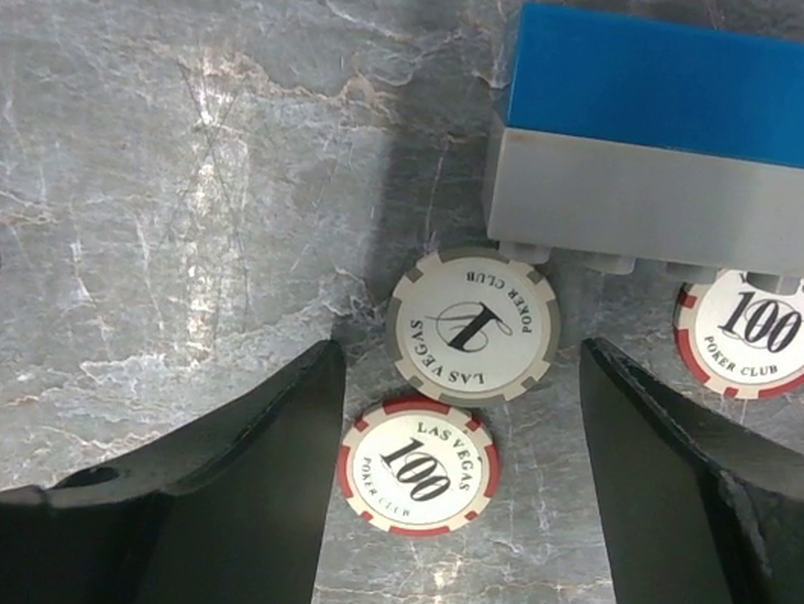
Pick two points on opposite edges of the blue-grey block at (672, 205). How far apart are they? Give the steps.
Real size ≈ 1.9 cm
Edges: (664, 260), (681, 152)
Size in the image = sqrt((681 - 664)^2 + (260 - 152)^2) = 109 px
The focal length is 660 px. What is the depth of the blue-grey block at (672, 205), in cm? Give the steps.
Depth = focal length * real size / size in the image = 660 * 1.9 / 109 = 11.5 cm
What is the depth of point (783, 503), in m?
0.06
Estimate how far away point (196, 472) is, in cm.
7.5
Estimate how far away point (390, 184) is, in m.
0.14
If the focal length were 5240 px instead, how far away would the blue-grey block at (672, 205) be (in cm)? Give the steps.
Depth = focal length * real size / size in the image = 5240 * 1.9 / 109 = 91.3 cm
